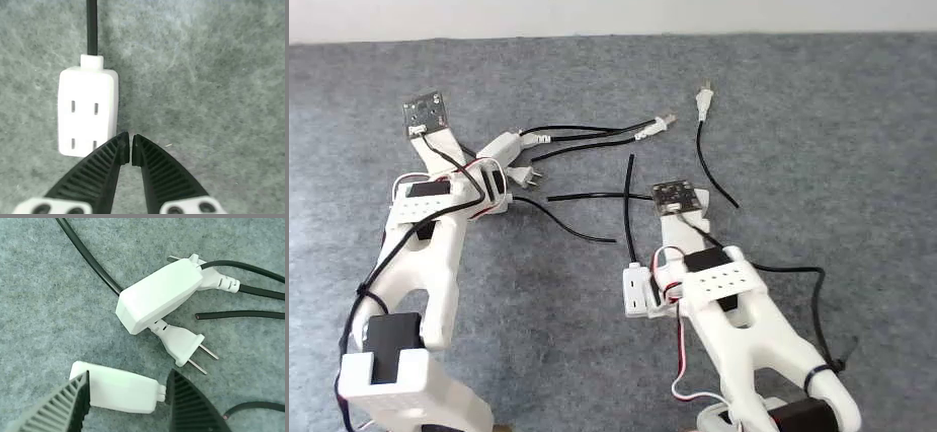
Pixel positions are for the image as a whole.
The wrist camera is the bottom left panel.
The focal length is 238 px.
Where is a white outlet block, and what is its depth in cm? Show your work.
Pixel: (118, 394)
Edges: (112, 410), (121, 369)
Size in pixels = √((121 - 112)² + (410 - 369)²) = 42 px
Actual size ≈ 2.2 cm
Depth = focal length × actual size / size in pixels = 238 × 2.2 / 42 = 12.5 cm
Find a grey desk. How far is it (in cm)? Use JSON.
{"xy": [10, 289], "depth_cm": 15.6}
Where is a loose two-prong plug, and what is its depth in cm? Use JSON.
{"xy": [184, 348], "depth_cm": 15.4}
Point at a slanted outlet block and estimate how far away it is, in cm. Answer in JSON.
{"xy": [158, 296], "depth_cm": 13.5}
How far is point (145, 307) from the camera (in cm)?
13.4
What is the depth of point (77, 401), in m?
0.10
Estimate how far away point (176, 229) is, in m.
0.18
